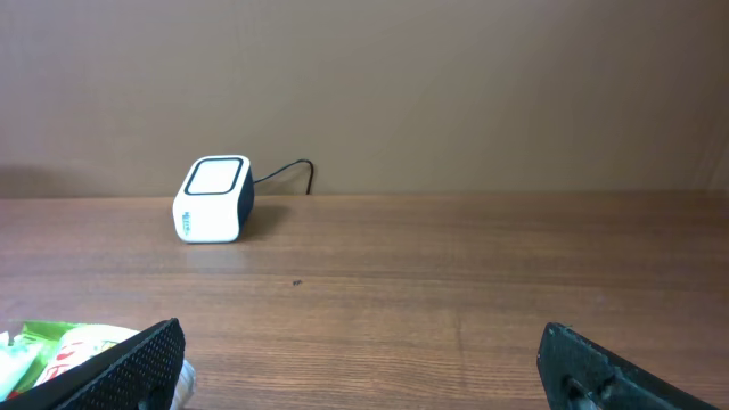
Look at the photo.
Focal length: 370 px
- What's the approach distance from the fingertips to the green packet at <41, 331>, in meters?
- 0.174 meters
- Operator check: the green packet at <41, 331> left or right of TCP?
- left
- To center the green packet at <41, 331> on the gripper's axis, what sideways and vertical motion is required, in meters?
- left 0.284 meters; down 0.167 meters
